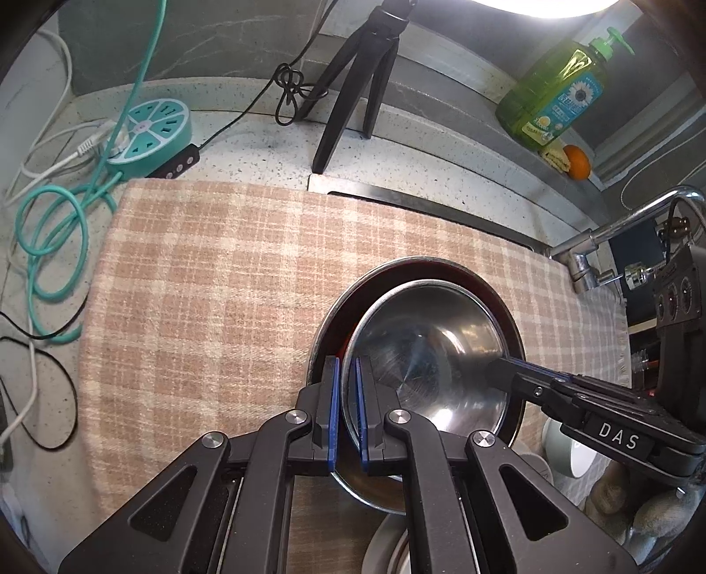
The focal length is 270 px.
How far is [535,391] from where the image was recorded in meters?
0.12

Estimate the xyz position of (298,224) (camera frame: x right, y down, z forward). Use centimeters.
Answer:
(-4.1, -5.4, 21.1)

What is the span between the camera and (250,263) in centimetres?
18.8

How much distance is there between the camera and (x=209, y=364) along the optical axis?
0.519ft

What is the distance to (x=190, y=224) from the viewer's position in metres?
0.18

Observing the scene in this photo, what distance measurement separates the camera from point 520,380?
0.12m

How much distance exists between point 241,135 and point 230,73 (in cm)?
8.9

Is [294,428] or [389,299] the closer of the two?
[294,428]

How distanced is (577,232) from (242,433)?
74.4 cm

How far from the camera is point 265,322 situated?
0.588ft

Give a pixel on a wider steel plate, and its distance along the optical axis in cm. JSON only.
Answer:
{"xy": [419, 262], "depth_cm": 14.5}

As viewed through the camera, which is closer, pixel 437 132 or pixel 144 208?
pixel 144 208

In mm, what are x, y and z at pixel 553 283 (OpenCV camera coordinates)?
(294, -13, 308)

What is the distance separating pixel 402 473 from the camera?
0.218 feet

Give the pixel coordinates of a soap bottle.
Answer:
(556, 93)

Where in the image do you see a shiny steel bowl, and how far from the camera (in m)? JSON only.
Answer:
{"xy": [433, 353], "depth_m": 0.167}

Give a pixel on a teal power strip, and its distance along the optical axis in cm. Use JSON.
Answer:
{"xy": [150, 133], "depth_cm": 19.4}

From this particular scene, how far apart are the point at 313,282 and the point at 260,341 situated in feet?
0.19

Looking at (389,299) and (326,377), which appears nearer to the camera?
(326,377)

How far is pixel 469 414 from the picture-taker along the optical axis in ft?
0.49

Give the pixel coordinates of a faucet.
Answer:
[618,230]

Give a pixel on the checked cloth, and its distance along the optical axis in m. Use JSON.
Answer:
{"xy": [212, 283], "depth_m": 0.174}

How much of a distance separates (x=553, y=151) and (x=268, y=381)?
51.3cm
